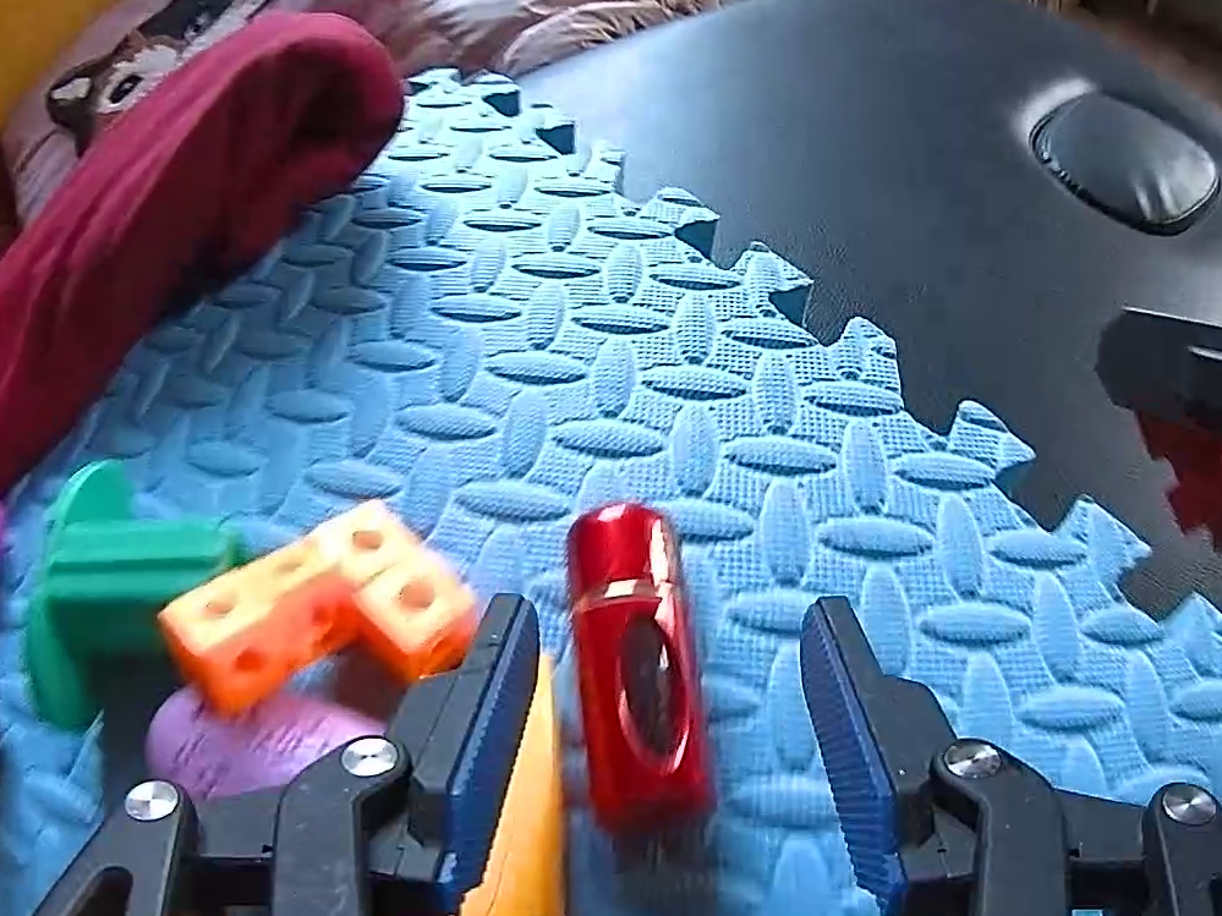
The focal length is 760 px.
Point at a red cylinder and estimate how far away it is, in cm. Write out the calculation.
Location: (636, 687)
Opposite edges: (576, 684), (698, 669)
Span in the image = sqrt((698 - 576)^2 + (684 - 669)^2) = 123 px
Physical span ≈ 2.5 cm
Depth = focal length * physical span / span in the image = 760 * 2.5 / 123 = 15.4 cm
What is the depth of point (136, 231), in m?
0.203
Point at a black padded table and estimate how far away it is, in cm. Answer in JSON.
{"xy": [918, 149], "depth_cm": 32.0}
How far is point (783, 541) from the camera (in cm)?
18.8
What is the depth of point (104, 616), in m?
0.137
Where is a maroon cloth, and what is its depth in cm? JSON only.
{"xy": [122, 247], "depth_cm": 20.1}
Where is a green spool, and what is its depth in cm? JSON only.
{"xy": [98, 590], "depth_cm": 13.6}
